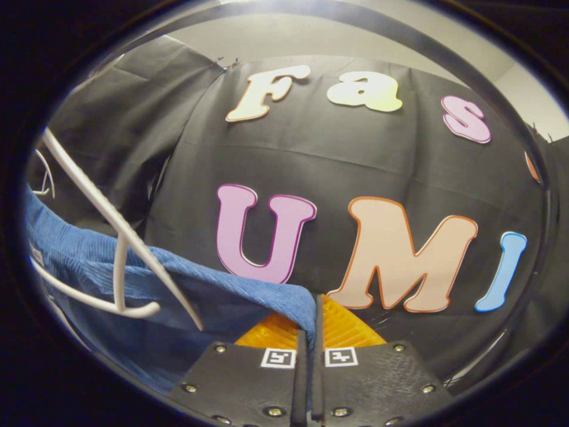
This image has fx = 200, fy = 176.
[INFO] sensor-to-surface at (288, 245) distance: 17.3 inches
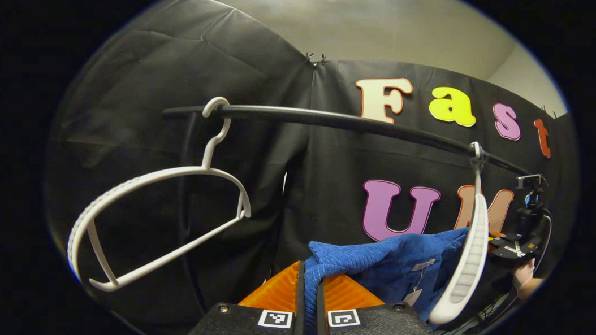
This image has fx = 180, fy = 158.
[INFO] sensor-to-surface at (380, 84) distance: 29.0 inches
